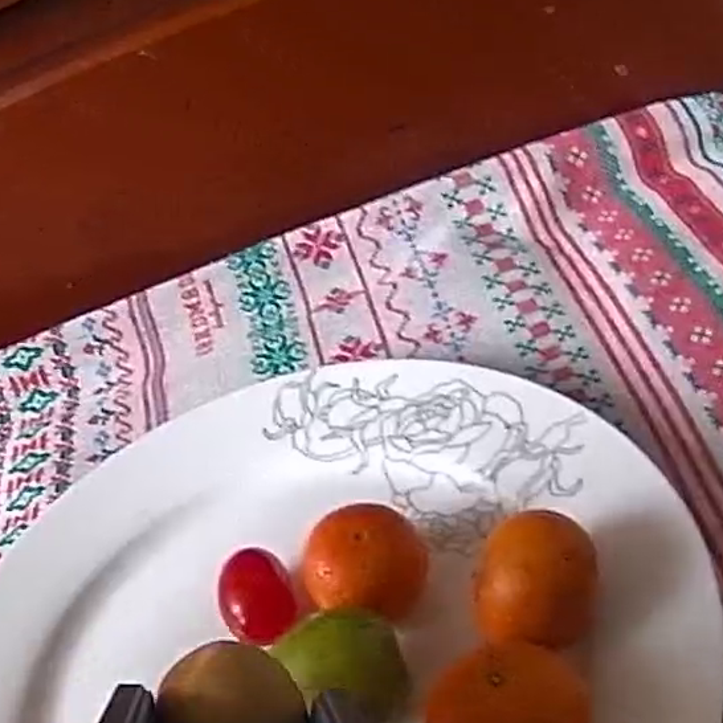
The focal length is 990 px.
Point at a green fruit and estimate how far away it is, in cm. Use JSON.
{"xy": [339, 649], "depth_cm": 20.5}
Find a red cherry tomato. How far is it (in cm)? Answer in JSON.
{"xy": [257, 601], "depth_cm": 24.2}
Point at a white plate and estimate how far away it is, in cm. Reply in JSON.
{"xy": [103, 595], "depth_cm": 28.2}
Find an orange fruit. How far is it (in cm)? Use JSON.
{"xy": [507, 702], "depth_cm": 18.1}
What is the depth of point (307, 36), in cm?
31.6
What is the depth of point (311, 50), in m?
0.319
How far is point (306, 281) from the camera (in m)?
0.352
